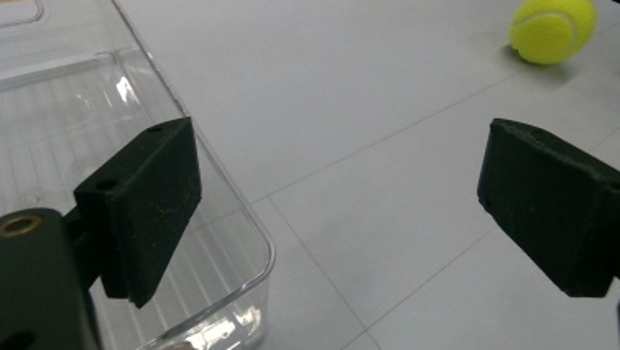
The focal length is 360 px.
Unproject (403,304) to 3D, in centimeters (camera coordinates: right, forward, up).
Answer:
(4.7, 17.8, -6.5)

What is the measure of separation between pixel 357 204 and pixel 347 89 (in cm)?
11.1

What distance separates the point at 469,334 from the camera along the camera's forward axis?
0.567ft

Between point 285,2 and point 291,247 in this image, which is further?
point 285,2

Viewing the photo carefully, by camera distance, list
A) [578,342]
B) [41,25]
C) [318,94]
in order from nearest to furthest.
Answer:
[578,342], [318,94], [41,25]

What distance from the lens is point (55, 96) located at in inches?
9.68

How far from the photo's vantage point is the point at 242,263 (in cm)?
18.2

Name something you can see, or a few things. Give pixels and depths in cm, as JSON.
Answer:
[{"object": "ball", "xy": [551, 25], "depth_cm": 29.9}]

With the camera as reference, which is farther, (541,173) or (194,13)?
(194,13)

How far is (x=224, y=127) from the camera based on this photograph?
0.242 metres

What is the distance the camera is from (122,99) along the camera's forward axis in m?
0.250

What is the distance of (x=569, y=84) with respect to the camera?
1.075 feet

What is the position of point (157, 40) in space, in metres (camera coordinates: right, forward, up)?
(-0.129, 0.301, 0.114)

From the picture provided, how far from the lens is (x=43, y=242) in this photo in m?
0.062

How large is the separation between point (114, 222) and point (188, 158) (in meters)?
0.031

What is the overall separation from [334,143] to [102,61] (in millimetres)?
191

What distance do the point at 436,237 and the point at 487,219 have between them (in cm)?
4.0

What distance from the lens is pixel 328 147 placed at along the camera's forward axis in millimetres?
241
